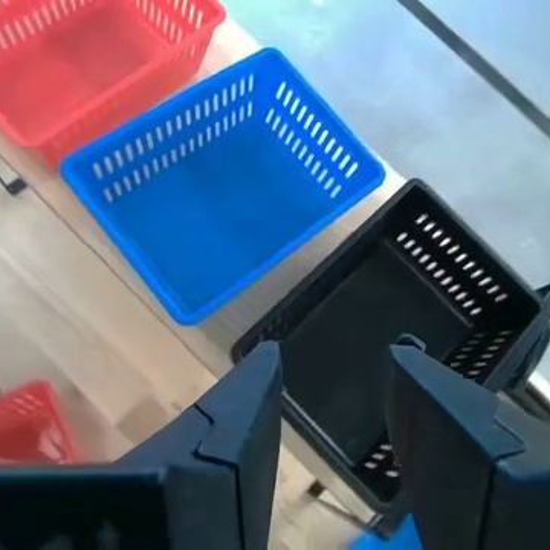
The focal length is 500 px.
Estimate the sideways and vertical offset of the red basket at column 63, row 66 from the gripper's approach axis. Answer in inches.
Left: 6.6 inches, up: 2.9 inches.

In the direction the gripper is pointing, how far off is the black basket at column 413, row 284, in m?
Approximately 0.219 meters.

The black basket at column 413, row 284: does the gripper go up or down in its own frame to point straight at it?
Down.

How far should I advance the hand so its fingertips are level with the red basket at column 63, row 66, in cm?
Approximately 27.9 centimeters.

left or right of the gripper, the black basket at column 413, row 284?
Right.

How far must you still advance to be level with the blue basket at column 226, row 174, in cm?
Approximately 24.6 centimeters.

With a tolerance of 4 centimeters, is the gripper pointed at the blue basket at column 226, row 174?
No.

